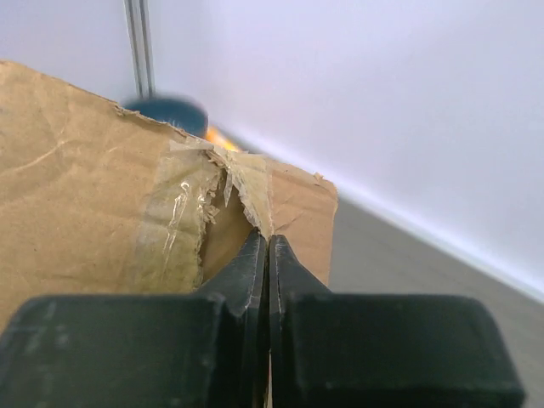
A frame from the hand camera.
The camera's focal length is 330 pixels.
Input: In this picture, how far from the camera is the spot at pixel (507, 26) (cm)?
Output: 36.3 cm
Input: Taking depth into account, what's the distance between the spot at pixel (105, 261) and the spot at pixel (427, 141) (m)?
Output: 0.463 m
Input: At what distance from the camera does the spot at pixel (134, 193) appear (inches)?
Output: 5.7 in
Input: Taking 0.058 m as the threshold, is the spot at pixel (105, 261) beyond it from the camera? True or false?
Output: true
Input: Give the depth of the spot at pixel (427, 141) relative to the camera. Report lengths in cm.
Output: 47.7 cm
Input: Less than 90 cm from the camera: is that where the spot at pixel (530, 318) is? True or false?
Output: true
